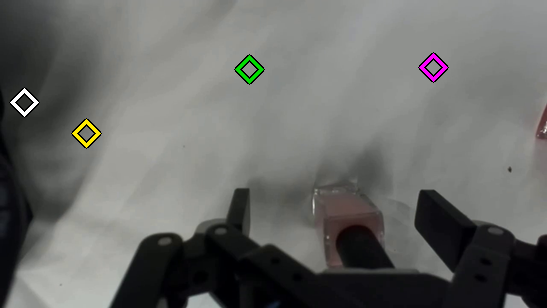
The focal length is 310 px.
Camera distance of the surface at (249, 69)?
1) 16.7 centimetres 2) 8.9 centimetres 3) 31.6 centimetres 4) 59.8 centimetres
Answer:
1
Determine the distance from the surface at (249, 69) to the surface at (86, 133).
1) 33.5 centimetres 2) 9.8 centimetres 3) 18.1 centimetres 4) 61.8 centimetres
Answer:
2
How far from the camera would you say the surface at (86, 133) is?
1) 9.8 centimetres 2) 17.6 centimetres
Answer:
2
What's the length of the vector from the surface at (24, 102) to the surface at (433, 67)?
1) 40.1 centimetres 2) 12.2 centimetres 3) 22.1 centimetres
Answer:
3
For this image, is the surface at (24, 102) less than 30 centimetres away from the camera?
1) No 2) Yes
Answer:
2
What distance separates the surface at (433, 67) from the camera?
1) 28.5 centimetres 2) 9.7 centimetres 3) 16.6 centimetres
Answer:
3
